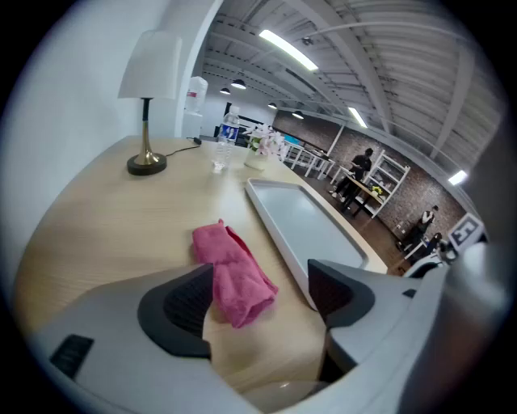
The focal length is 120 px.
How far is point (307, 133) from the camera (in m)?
5.270
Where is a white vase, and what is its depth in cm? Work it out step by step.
Location: (257, 162)
Edges: (247, 157), (266, 163)
Apparent span = sqrt((266 - 247)**2 + (163 - 157)**2) = 20 px
Actual span ~ 9.4 cm
Depth = focal length * actual span / apparent span = 120 * 9.4 / 20 = 56.4 cm
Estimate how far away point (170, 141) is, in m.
0.525
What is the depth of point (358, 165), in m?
2.533
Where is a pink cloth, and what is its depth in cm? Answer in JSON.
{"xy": [243, 291], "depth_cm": 13.2}
